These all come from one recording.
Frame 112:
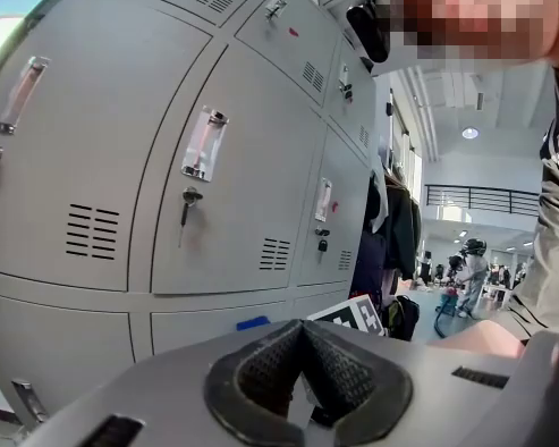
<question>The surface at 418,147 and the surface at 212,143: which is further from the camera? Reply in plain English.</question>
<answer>Farther: the surface at 418,147</answer>
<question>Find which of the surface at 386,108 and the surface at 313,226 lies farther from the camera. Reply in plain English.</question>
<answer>Looks like the surface at 386,108.</answer>
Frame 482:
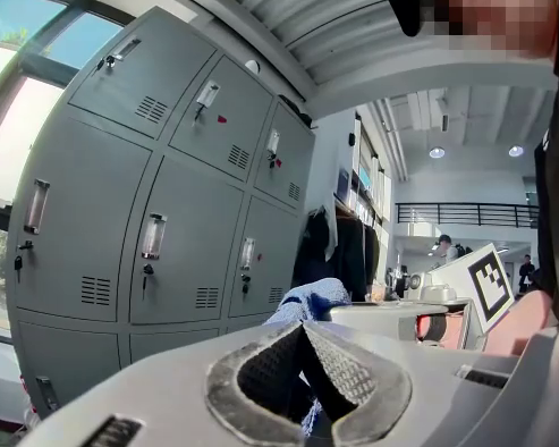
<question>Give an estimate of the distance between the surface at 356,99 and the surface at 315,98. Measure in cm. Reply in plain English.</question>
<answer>Around 39.9 cm, point to point.</answer>
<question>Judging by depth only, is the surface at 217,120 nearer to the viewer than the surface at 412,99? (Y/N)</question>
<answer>Y</answer>
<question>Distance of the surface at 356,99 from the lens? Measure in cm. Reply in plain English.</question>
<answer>Maybe 132.7 cm.</answer>
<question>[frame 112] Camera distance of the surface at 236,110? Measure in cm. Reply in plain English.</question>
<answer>25.9 cm.</answer>
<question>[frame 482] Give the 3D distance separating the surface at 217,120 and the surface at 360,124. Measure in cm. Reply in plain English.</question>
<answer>Looks like 462.7 cm.</answer>
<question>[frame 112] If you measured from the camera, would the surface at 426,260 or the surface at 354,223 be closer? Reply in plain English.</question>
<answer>Pretty sure it's the surface at 354,223.</answer>
